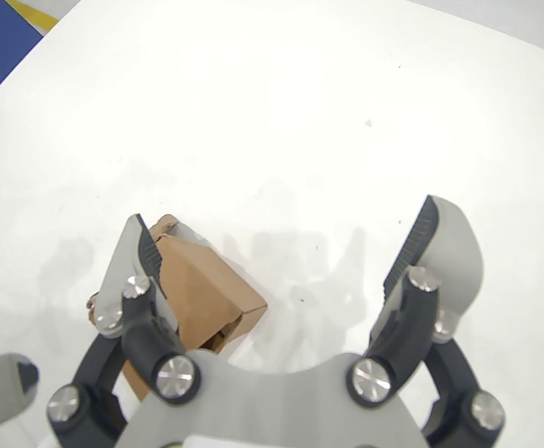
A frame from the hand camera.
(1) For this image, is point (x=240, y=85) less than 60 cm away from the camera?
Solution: Yes
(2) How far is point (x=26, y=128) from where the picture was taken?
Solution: Roughly 33.6 cm
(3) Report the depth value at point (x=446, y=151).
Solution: Roughly 24.9 cm
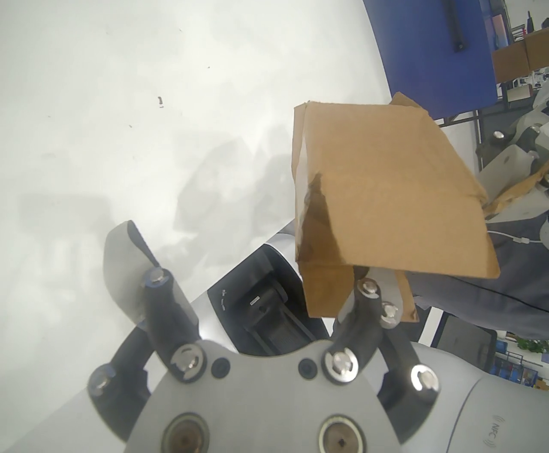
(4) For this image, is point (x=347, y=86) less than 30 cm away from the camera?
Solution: No
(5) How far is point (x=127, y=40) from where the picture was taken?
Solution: Roughly 19.4 cm
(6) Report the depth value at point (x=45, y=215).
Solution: Roughly 17.0 cm
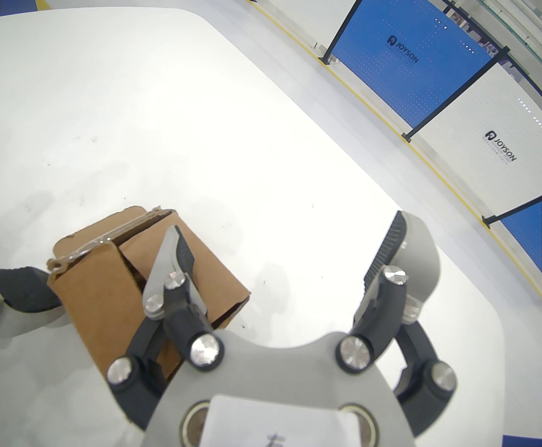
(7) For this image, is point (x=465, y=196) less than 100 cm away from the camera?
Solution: No
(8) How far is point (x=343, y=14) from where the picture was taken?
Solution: Roughly 229.8 cm
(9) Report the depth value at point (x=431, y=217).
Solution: Roughly 194.5 cm
